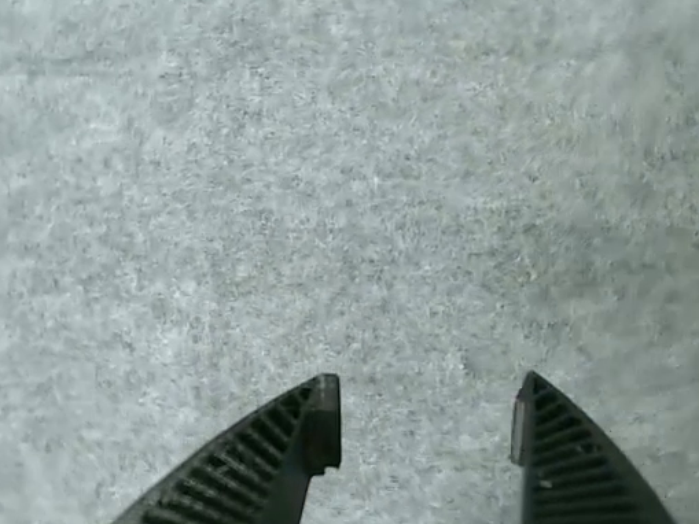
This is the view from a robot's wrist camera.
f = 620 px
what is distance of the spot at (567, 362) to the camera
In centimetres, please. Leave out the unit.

23.1

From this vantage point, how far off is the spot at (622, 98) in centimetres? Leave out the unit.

23.7

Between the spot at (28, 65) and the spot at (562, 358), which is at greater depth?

spot at (28, 65)

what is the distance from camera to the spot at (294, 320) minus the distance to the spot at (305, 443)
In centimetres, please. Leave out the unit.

12.8

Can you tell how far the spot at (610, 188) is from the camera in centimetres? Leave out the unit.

23.4

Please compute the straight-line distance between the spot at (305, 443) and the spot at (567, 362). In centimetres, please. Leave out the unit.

14.6

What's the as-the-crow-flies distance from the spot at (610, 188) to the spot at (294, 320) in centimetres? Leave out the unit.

13.0

